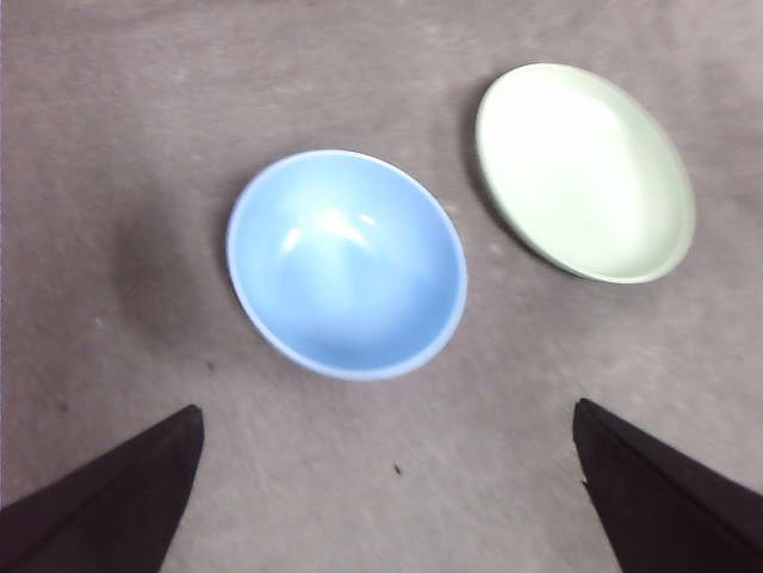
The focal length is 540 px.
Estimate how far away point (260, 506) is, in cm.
29.1
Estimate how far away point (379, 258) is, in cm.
35.4
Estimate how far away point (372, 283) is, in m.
0.35
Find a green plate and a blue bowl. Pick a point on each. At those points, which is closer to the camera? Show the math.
Green plate: pixel (587, 178), depth: about 46.6 cm
Blue bowl: pixel (348, 265), depth: about 34.9 cm
Depths: 34.9 < 46.6
Closer: blue bowl
